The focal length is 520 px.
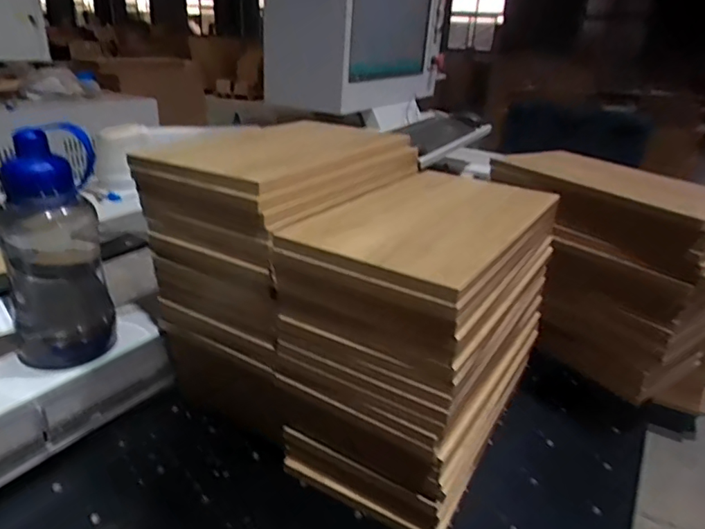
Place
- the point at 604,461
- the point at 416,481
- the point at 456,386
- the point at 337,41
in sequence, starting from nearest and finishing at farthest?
the point at 456,386 → the point at 416,481 → the point at 604,461 → the point at 337,41

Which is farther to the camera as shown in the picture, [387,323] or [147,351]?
[147,351]

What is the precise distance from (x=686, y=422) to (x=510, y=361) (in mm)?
1824

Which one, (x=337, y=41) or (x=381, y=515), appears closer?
(x=381, y=515)

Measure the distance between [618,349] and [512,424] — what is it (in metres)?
0.199

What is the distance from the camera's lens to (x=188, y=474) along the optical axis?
0.599 metres

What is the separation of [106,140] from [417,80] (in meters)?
0.857

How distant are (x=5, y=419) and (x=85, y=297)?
147 mm

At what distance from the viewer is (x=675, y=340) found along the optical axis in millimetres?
727

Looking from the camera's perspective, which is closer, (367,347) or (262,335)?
(367,347)

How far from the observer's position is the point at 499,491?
0.612 metres

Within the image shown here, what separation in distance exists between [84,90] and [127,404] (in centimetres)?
227.1

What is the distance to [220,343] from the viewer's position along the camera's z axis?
2.004 feet

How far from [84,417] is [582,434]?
635 mm

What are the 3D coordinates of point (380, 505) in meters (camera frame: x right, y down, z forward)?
(0.031, 0.263, 0.561)

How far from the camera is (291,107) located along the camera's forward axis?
1.228 m

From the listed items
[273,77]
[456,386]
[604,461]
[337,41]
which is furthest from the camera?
[273,77]

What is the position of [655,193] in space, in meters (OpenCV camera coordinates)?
(0.483, -0.113, 0.821)

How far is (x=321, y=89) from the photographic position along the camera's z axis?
1.164m

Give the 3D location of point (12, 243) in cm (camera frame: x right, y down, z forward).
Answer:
(-35.4, -2.2, 53.5)

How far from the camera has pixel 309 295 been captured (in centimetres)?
51.2

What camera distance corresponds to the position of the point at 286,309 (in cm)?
53.5

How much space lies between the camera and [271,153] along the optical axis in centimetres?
85.2
